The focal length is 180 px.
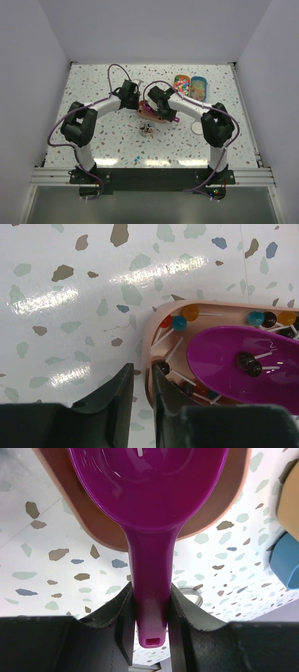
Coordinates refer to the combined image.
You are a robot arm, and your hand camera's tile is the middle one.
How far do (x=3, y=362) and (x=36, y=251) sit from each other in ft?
0.319

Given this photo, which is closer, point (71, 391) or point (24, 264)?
point (24, 264)

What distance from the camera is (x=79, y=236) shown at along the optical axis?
5.73 inches

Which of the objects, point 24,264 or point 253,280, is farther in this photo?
point 253,280

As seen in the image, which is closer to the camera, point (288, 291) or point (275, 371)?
point (275, 371)

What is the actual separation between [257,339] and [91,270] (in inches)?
5.98

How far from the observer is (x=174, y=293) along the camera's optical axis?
170mm

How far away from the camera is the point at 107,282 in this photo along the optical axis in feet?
0.515

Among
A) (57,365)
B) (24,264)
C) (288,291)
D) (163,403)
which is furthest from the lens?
(288,291)

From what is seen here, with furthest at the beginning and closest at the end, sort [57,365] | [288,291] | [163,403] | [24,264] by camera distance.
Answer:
[288,291] → [57,365] → [24,264] → [163,403]

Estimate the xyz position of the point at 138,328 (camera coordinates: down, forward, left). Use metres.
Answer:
(-0.008, 0.171, 0.013)

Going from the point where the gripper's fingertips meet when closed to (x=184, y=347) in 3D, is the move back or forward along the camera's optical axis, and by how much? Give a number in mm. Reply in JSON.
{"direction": "forward", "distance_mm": 29}

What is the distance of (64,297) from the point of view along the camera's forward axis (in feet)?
0.503

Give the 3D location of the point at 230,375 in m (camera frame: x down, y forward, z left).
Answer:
(0.034, 0.167, -0.072)

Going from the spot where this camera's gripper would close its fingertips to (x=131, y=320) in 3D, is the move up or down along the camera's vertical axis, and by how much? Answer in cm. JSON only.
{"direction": "up", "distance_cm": 4.0}

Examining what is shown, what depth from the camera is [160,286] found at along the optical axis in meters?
0.166

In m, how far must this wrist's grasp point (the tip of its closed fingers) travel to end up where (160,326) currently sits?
0.040

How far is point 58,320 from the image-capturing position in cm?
15.6

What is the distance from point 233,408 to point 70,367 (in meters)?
0.162

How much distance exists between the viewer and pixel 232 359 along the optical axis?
0.164 metres

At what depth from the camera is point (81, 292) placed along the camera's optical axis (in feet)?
0.508

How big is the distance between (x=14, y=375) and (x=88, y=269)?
0.371ft

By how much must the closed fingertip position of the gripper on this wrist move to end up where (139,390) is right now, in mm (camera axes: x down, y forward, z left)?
(29, 37, 5)

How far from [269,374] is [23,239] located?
0.767 ft

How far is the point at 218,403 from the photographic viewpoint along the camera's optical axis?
0.612 ft

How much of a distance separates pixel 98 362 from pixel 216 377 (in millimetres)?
109

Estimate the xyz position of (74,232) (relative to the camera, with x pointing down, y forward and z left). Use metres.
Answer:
(-0.084, 0.144, 0.062)
